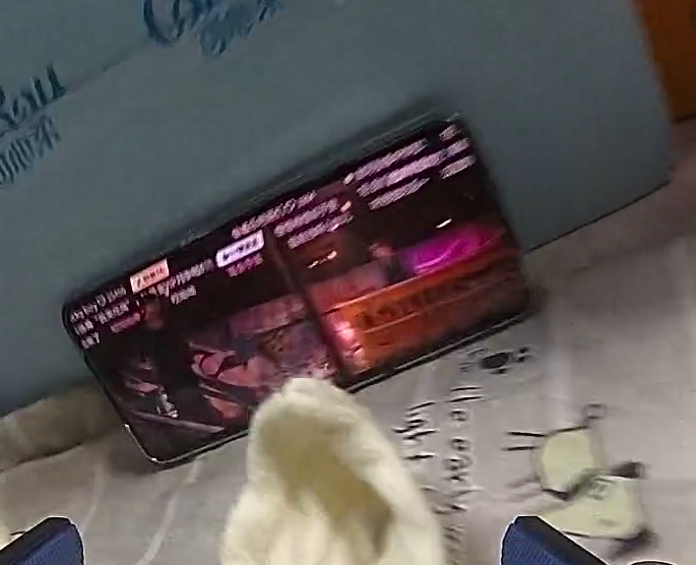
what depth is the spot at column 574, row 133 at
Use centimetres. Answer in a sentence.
The spot at column 574, row 133 has a depth from the camera of 26 cm.
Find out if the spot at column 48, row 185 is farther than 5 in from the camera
Yes.
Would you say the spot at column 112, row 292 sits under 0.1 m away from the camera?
No.
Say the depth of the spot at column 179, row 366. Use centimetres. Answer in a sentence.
Measured from the camera, the spot at column 179, row 366 is 27 cm away.
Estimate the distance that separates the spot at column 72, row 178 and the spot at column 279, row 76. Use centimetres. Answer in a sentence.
The spot at column 72, row 178 and the spot at column 279, row 76 sit about 8 cm from each other.
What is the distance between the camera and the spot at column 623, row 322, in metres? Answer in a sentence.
From the viewpoint of this photo, the spot at column 623, row 322 is 0.23 m away.
